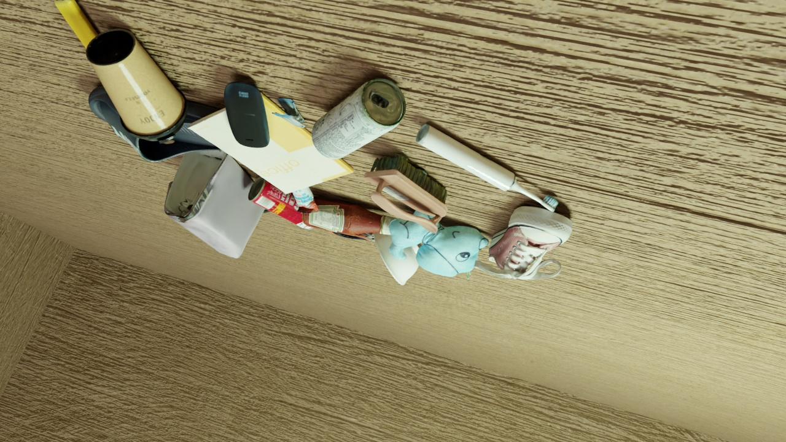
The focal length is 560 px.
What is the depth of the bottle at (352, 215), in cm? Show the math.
Edge pixels: (300, 212), (388, 230)
Physical size across the view: about 16.4 cm
Size in pixels = sqrt((388 - 300)^2 + (230 - 212)^2) = 90 px
Depth = focal length * physical size / size in pixels = 560 * 16.4 / 90 = 102.0 cm
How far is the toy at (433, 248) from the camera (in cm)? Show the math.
Edge pixels: (389, 232), (488, 243)
Physical size across the view: about 17.1 cm
Size in pixels = sqrt((488 - 389)^2 + (243 - 232)^2) = 100 px
Depth = focal length * physical size / size in pixels = 560 * 17.1 / 100 = 95.8 cm
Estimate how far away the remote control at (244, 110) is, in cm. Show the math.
Edge pixels: (239, 81), (251, 147)
Physical size across the view: about 9.0 cm
Size in pixels = sqrt((251 - 239)^2 + (147 - 81)^2) = 67 px
Depth = focal length * physical size / size in pixels = 560 * 9.0 / 67 = 75.2 cm
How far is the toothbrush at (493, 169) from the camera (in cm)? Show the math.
Edge pixels: (418, 131), (555, 209)
Physical size across the view: about 20.1 cm
Size in pixels = sqrt((555 - 418)^2 + (209 - 131)^2) = 158 px
Depth = focal length * physical size / size in pixels = 560 * 20.1 / 158 = 71.2 cm
